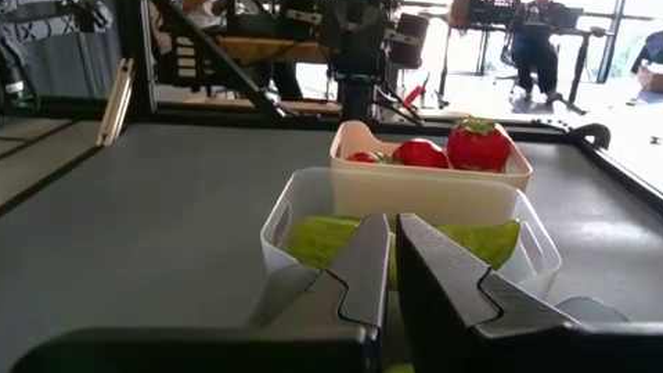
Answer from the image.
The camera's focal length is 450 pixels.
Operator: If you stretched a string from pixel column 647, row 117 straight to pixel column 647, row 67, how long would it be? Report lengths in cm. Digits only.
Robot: 54.6
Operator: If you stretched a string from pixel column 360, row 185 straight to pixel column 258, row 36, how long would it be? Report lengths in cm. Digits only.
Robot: 163.3
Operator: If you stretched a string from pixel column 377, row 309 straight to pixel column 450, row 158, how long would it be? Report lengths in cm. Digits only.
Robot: 46.1
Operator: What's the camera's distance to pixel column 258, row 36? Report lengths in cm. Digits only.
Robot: 189.9
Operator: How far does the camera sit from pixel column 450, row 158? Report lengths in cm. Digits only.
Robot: 50.4
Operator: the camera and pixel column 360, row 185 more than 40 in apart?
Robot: Nope.
